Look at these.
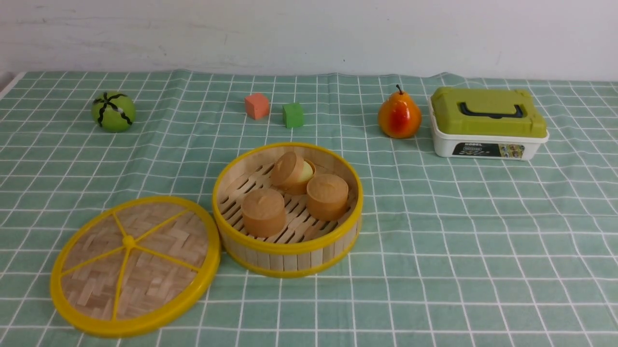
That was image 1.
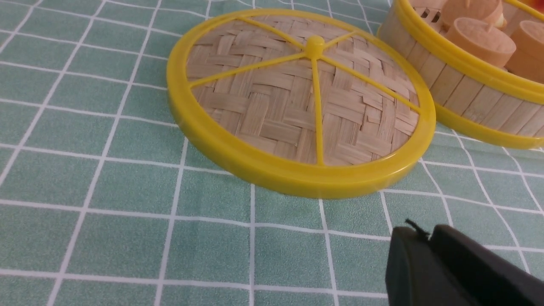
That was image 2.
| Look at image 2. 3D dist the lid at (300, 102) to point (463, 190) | 0.147 metres. |
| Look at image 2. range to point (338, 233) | 0.241 metres. |
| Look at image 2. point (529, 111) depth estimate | 0.329 metres. |
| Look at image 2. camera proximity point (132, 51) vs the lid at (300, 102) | The lid at (300, 102). |
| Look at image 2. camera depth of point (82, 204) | 0.210 metres. |
